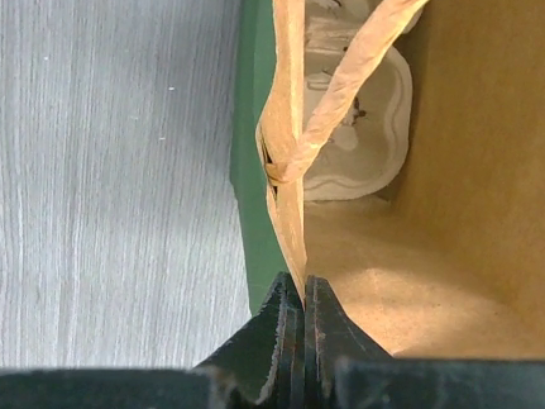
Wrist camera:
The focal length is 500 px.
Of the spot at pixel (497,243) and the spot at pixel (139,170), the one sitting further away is the spot at pixel (139,170).
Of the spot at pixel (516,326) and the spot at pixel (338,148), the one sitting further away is the spot at pixel (338,148).
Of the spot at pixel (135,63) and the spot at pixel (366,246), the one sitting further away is the spot at pixel (135,63).
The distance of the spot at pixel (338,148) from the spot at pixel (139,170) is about 0.140m.
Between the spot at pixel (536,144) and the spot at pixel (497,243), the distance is 0.051m.
